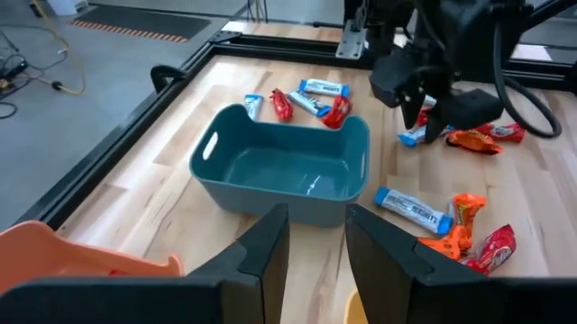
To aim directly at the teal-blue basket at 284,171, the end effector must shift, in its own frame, down.
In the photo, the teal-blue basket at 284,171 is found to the left of the gripper.
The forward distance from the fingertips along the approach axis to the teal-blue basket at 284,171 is 0.297 metres.
